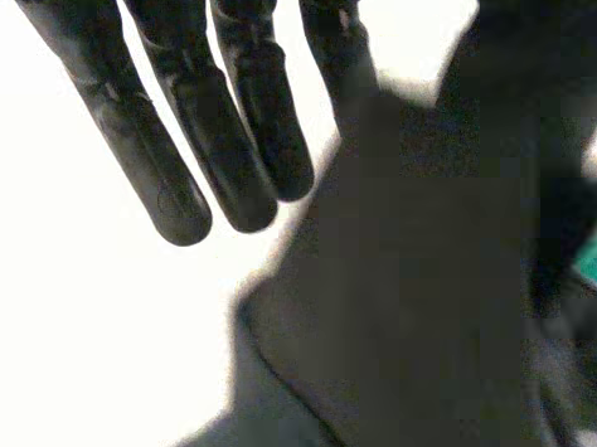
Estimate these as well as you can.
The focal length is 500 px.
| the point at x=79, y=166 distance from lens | 579 millimetres. |
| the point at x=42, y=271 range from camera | 532 millimetres. |
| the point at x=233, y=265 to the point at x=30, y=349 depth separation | 162 millimetres. |
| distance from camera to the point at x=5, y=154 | 535 millimetres. |
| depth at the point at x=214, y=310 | 642 millimetres. |
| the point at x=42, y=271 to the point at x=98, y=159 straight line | 145 millimetres. |
